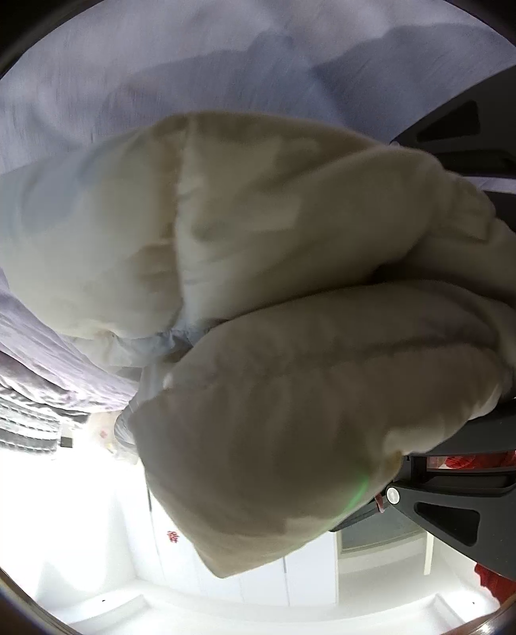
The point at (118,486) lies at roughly 1.52 m from the camera.
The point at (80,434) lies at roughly 1.35 m from the camera.
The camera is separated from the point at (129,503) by 1.45 m.
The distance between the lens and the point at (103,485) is 1.37 m.
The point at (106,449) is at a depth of 1.34 m.
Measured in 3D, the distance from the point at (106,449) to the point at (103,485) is 0.51 m.
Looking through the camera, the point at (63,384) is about 0.61 m away.
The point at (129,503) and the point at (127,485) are 0.18 m apart.
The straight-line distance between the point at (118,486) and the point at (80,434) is 0.63 m.
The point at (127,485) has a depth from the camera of 1.52 m.
